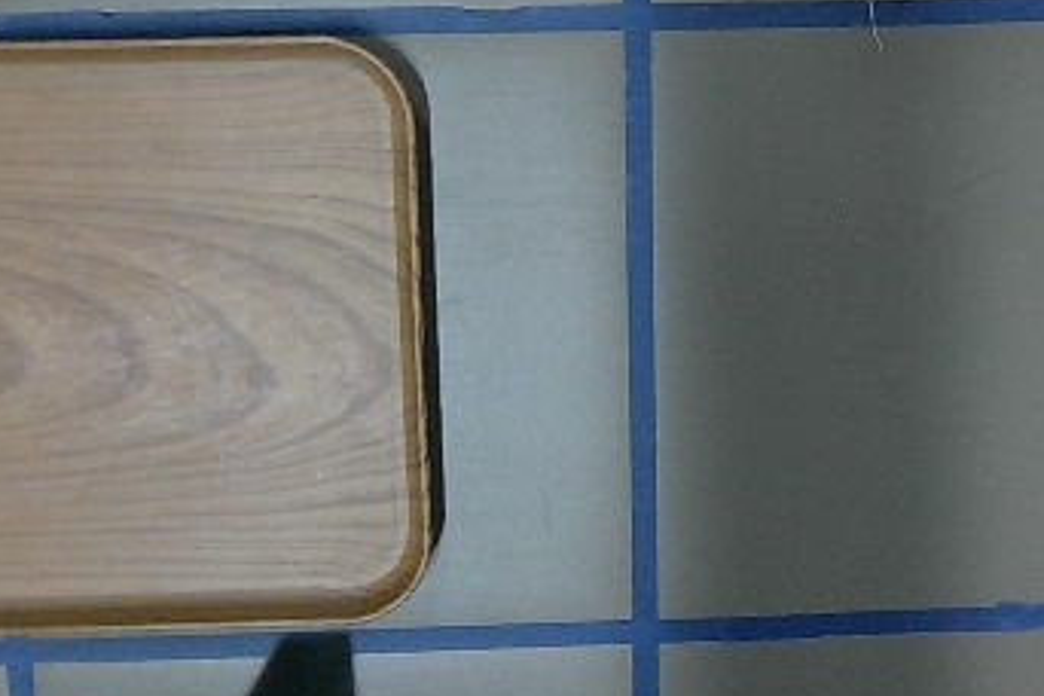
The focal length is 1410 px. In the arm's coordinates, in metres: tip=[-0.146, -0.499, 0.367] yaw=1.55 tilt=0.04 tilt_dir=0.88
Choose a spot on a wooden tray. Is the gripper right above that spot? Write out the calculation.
Wooden tray: at (16, 334)
Where the gripper would land: (667, 176)
Error right in the image ~ -0.244 m
Error up in the image ~ -0.056 m
Image right, in the arm's axes = (cos(yaw), sin(yaw)) = (cos(1.55), sin(1.55)) = (0.021, 1.000)
Image up, in the arm's axes = (-sin(yaw), cos(yaw)) = (-1.000, 0.021)
Move = error right * image right + error up * image up = -0.244 * (0.021, 1.000) + (-0.056) * (-1.000, 0.021) = (0.051, -0.245) m
New position = tip + move = (-0.146, -0.499) + (0.051, -0.245) = (-0.095, -0.744) m
Distance to move = sqrt(0.051**2 + (-0.245)**2) = 0.250 m
Lined up (within 0.02 m)? 0.250 >= 0.02, so no
